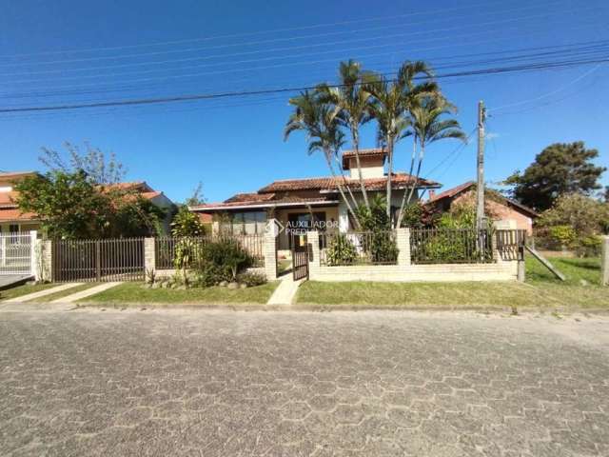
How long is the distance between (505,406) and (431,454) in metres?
1.16

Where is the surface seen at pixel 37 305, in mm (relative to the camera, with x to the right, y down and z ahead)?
(-7560, 2170, 8320)

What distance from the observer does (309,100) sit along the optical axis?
486 inches

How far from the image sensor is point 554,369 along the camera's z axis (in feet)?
11.7

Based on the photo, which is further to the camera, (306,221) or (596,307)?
(306,221)

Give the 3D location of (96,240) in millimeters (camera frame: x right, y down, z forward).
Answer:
(-8217, 470, 11609)

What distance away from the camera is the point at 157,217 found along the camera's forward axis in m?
16.0

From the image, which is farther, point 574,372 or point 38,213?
point 38,213

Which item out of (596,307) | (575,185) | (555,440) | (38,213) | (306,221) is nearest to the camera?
(555,440)

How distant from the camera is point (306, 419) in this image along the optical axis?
2625 mm

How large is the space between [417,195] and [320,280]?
860 centimetres

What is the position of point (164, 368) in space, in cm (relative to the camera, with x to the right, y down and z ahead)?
(-178, 178, 373)

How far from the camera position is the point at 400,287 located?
28.7ft

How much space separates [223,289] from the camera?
9.11 metres

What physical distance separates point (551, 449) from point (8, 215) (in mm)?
25705

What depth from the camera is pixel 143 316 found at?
6871 mm

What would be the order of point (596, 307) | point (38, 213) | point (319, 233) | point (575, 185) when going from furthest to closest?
point (575, 185), point (38, 213), point (319, 233), point (596, 307)

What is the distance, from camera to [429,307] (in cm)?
684

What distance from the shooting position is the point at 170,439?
237 cm

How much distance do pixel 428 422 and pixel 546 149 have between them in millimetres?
46825

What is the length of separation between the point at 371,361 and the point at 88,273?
40.2 feet

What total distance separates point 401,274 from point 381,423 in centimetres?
760

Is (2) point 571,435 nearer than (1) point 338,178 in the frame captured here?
Yes
